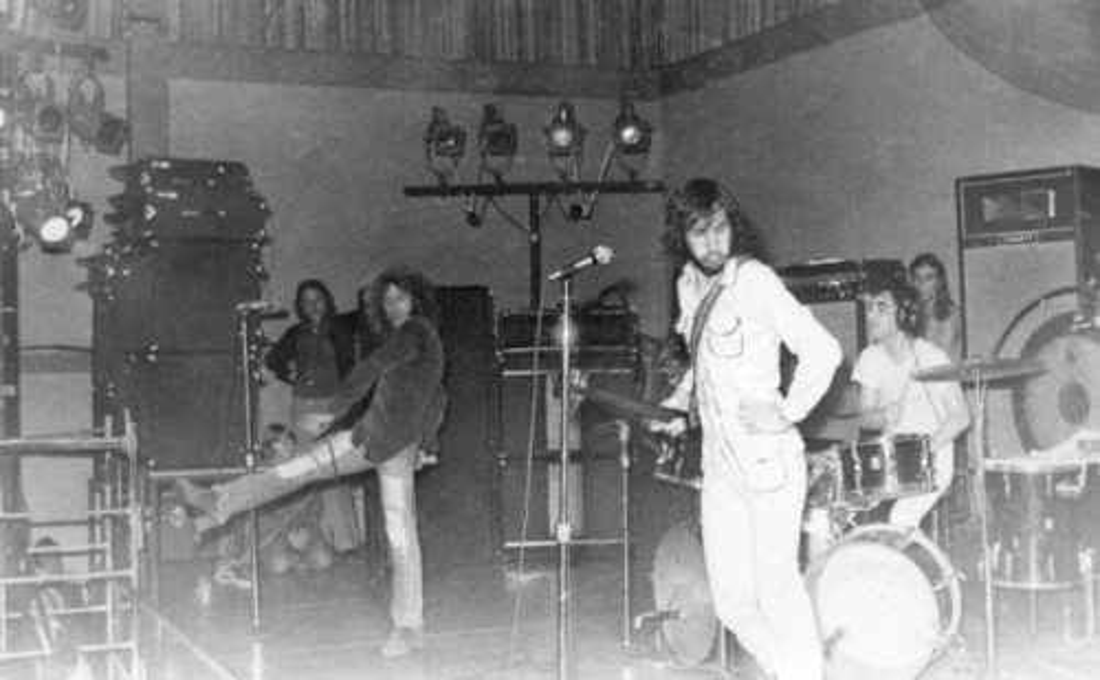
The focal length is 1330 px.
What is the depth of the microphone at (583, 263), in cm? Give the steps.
Edge pixels: (547, 276), (613, 252)
Physical span across the line of sight ≈ 23.2 cm
Span in pixels = √((613 - 547)² + (276 - 252)²) = 70 px
Distance from the camera = focal length × physical span / span in pixels = 1330 × 23.2 / 70 = 440.8 cm
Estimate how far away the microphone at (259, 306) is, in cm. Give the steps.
Edge pixels: (236, 306), (283, 306)
Physical span across the line of sight ≈ 23.9 cm
Span in pixels = 283 - 236 = 47 px
Distance from the camera = focal length × physical span / span in pixels = 1330 × 23.9 / 47 = 676.3 cm
